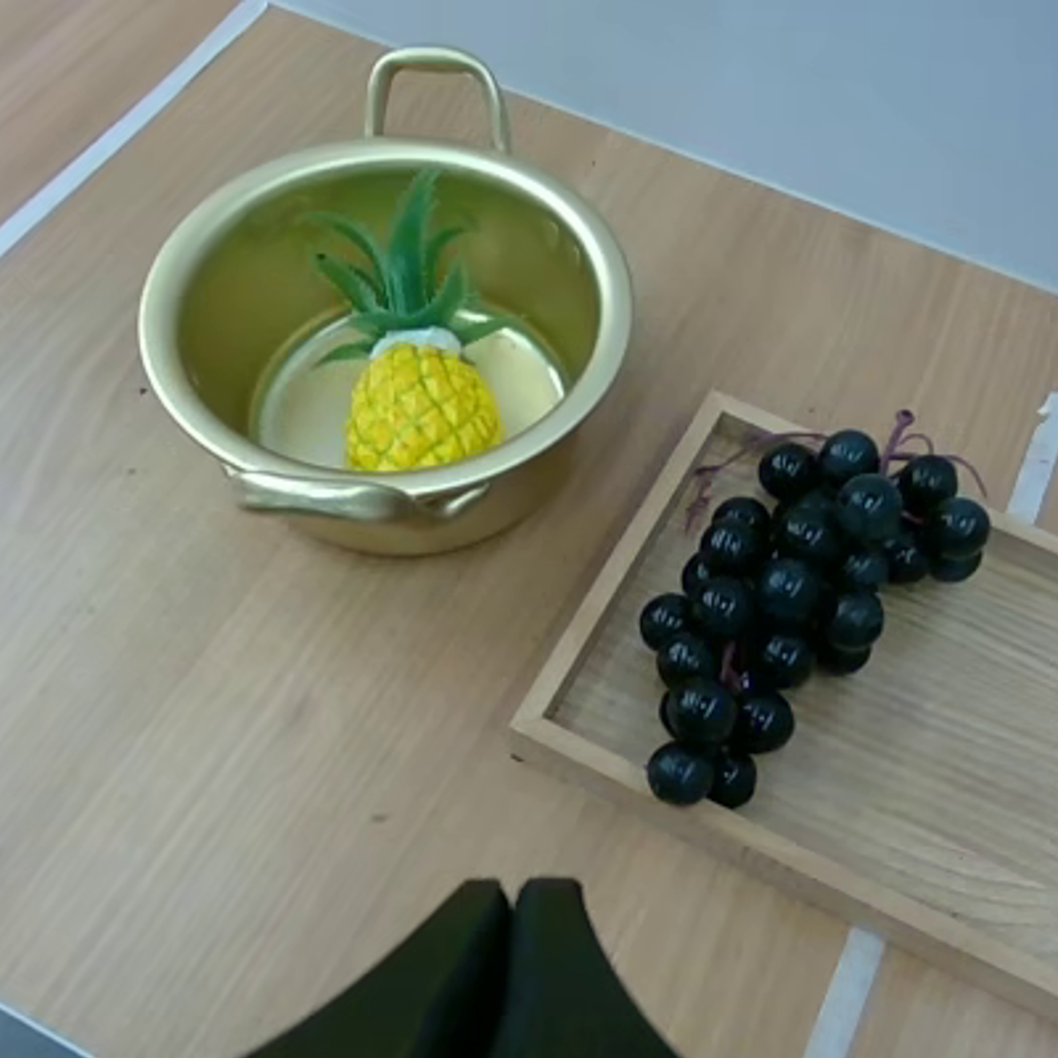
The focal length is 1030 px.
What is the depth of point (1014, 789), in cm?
34.8
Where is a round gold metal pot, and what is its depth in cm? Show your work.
Position in the image: (236, 292)
Edge pixels: (268, 165), (535, 503)
Span in pixels = sqrt((535 - 268)^2 + (503 - 165)^2) = 431 px
Real span: about 15.9 cm
Depth = focal length * real span / span in pixels = 1030 * 15.9 / 431 = 38.0 cm
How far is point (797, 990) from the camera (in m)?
0.32
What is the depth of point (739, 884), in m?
0.34
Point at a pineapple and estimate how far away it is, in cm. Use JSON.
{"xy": [424, 411], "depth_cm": 34.8}
